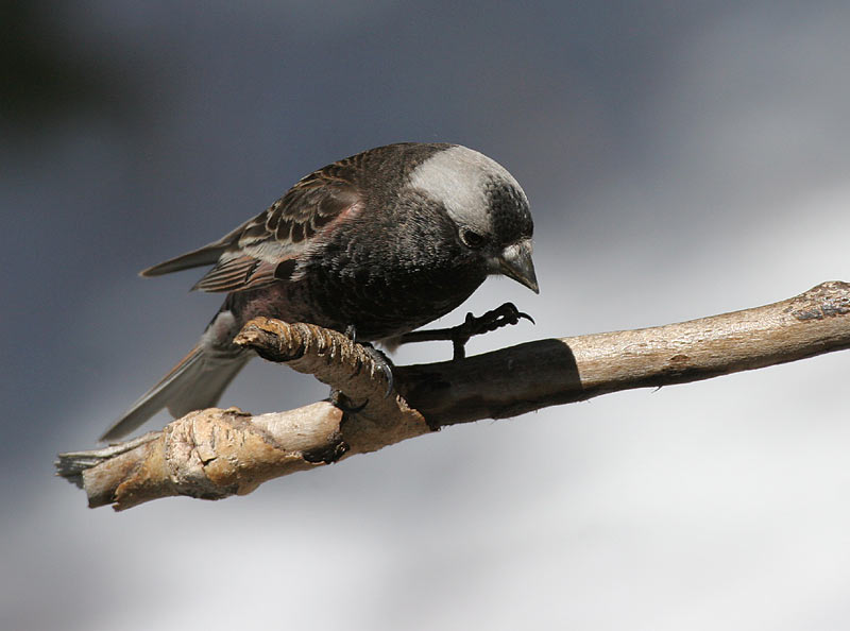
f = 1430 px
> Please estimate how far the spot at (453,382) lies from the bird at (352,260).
47 millimetres.
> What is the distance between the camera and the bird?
389 millimetres.
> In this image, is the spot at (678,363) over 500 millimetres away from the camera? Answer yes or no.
No.
